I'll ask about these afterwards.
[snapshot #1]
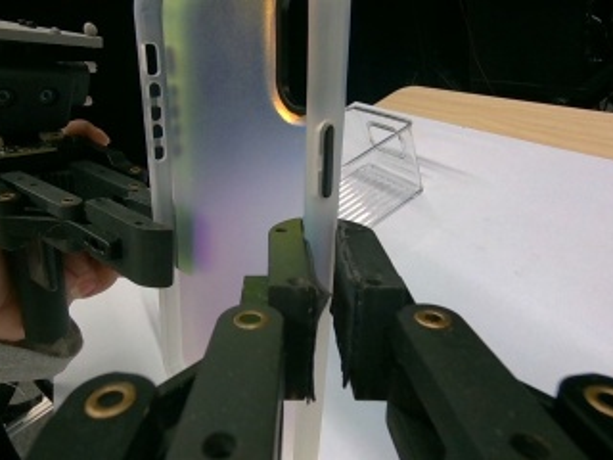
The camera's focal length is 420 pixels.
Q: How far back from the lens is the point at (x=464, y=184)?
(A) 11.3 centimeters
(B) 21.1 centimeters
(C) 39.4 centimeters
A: C
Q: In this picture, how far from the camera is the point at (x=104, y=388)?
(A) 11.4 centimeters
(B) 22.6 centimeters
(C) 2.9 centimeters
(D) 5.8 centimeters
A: D
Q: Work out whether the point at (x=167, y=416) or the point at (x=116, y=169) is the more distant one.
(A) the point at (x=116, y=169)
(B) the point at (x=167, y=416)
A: A
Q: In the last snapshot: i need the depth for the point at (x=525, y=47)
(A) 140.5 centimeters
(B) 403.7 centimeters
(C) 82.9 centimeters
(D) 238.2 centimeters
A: A
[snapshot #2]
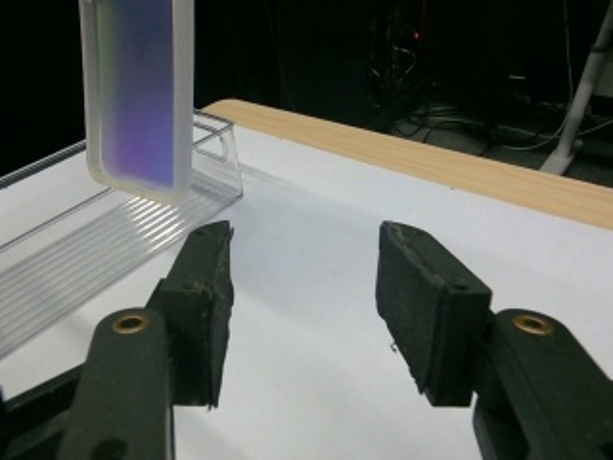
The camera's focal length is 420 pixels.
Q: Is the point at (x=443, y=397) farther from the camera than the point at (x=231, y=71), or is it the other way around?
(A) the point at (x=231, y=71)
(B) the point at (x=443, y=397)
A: A
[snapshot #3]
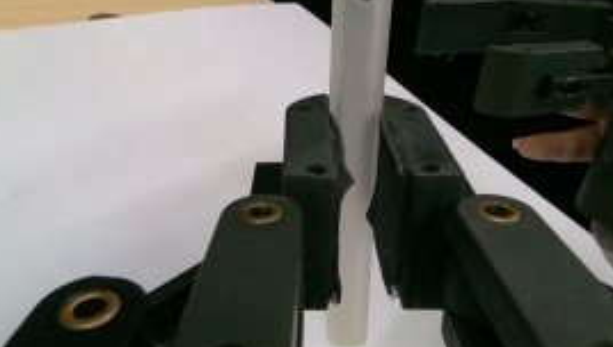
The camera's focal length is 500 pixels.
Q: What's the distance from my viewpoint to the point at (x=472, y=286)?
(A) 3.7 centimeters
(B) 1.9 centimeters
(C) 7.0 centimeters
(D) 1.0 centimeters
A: C
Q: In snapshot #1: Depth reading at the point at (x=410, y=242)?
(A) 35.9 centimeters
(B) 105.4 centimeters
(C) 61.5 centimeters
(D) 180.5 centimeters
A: A
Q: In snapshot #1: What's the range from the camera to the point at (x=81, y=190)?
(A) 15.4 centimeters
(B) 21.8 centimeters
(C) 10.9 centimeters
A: B
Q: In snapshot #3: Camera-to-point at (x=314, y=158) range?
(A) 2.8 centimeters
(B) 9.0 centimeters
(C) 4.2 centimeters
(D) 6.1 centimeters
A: B
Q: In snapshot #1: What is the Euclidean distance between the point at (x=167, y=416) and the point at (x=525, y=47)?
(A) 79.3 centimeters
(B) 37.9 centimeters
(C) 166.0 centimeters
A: C
